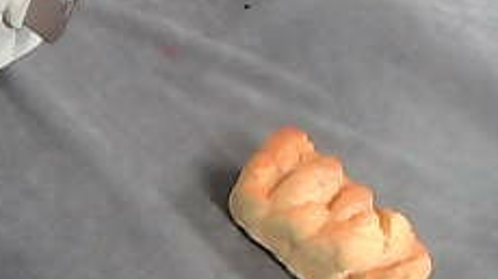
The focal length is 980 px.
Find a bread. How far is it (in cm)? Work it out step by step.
Pixel: (356, 251)
Edge pixels: (292, 271), (365, 188)
Apparent size = sqrt((365 - 292)^2 + (271 - 188)^2) = 111 px
Real size ≈ 5.6 cm
Distance = focal length * real size / apparent size = 980 * 5.6 / 111 = 49.4 cm
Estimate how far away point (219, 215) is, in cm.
51.2
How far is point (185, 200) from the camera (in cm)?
50.8
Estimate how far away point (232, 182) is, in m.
0.532
